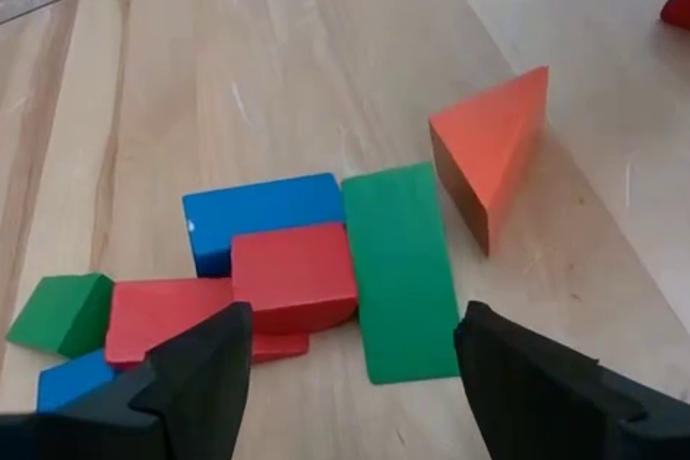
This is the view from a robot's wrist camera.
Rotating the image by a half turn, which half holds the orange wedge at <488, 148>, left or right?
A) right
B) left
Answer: B
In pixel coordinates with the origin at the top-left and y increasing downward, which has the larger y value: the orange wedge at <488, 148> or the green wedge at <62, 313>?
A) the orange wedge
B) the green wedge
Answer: B
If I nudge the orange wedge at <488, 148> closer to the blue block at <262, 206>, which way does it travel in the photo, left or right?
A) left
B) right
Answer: A
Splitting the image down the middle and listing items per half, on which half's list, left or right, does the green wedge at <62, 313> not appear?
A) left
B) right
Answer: B
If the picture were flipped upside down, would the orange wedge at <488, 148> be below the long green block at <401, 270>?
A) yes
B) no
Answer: A
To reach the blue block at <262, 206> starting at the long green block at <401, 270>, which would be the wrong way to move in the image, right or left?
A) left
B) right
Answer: B
